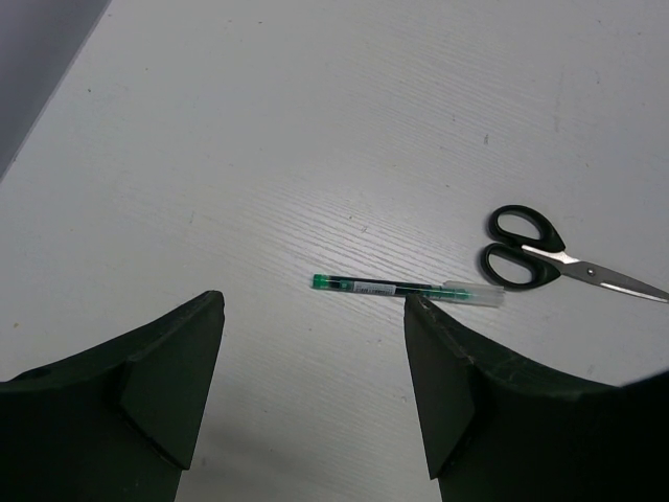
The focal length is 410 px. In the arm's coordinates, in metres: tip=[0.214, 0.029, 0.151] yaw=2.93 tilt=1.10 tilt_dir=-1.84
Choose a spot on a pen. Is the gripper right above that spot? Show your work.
Pen: at (484, 295)
Spot straight below the gripper: (297, 321)
Gap right in the picture: about 0.136 m
Gap up in the picture: about 0.020 m
Picture right, in the arm's axes = (cos(yaw), sin(yaw)) = (cos(2.93), sin(2.93)) = (-0.978, 0.210)
Picture up, in the arm's axes = (-sin(yaw), cos(yaw)) = (-0.210, -0.978)
Move = gap right * picture right + gap up * picture up = 0.136 * (-0.978, 0.210) + 0.020 * (-0.210, -0.978) = (-0.137, 0.009) m
New position = tip + move = (0.214, 0.029) + (-0.137, 0.009) = (0.077, 0.038) m
Length of the move = sqrt((-0.137)^2 + 0.009^2) = 0.137 m
Lined up (within 0.02 m)? 0.137 >= 0.02, so no
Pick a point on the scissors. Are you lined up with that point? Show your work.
Scissors: at (541, 255)
Spot straight below the gripper: (297, 321)
Gap right in the picture: about 0.183 m
Gap up in the picture: about 0.051 m
Picture right, in the arm's axes = (cos(yaw), sin(yaw)) = (cos(2.93), sin(2.93)) = (-0.978, 0.210)
Picture up, in the arm's axes = (-sin(yaw), cos(yaw)) = (-0.210, -0.978)
Move = gap right * picture right + gap up * picture up = 0.183 * (-0.978, 0.210) + 0.051 * (-0.210, -0.978) = (-0.190, -0.011) m
New position = tip + move = (0.214, 0.029) + (-0.190, -0.011) = (0.024, 0.018) m
Length of the move = sqrt((-0.190)^2 + (-0.011)^2) = 0.190 m
Lined up (within 0.02 m)? 0.190 >= 0.02, so no
